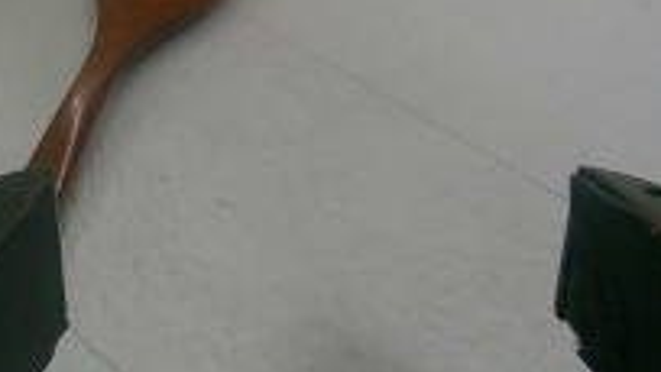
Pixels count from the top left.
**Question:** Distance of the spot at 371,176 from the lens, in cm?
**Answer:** 16.8 centimetres or so.

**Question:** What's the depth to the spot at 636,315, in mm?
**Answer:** Its depth is about 87 millimetres.

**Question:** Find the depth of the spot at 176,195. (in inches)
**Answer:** I'd estimate 6.4 inches.

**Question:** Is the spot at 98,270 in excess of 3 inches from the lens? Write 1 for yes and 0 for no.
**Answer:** 1

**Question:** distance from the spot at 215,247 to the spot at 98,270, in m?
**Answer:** Estimated: 0.026 metres.

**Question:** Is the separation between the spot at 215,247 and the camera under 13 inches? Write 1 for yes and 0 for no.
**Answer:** 1

